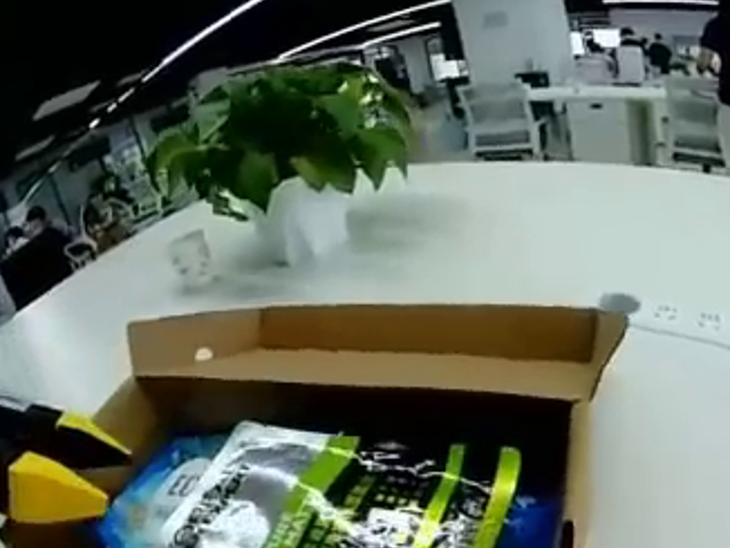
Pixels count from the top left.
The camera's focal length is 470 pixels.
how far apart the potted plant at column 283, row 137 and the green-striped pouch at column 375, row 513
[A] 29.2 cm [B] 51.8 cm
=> [B]
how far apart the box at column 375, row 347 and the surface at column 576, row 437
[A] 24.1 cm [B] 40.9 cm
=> [A]
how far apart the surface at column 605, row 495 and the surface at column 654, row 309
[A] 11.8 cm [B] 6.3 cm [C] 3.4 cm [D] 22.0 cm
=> [D]
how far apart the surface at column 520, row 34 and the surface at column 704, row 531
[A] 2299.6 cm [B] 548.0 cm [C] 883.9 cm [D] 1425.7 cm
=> [B]
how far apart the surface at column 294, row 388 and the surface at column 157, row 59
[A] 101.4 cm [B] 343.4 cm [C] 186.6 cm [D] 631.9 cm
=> [D]
